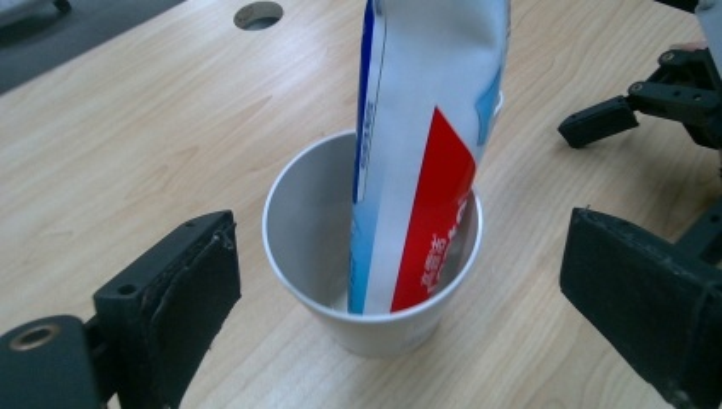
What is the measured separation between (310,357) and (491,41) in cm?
17.3

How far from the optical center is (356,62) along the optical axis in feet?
1.051

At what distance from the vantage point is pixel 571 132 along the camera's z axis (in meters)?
0.244

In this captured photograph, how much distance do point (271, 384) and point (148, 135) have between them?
21.5 centimetres

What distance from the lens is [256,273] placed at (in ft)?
0.736

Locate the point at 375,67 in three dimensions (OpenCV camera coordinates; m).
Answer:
(0.004, -0.040, 0.107)

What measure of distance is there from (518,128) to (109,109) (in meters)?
0.330

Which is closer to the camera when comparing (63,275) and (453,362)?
(453,362)

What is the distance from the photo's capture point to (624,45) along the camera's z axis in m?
0.310

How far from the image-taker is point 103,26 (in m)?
1.437

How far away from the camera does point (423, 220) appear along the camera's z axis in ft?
0.410

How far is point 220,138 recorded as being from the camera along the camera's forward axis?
0.283 meters

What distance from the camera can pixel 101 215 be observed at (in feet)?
0.832

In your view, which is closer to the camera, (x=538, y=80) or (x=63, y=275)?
(x=63, y=275)

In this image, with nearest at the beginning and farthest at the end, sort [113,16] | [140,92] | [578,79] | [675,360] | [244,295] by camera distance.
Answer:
1. [675,360]
2. [244,295]
3. [578,79]
4. [140,92]
5. [113,16]

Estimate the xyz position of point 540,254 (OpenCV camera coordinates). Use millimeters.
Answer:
(106, 30, 219)

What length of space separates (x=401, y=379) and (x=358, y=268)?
0.259ft
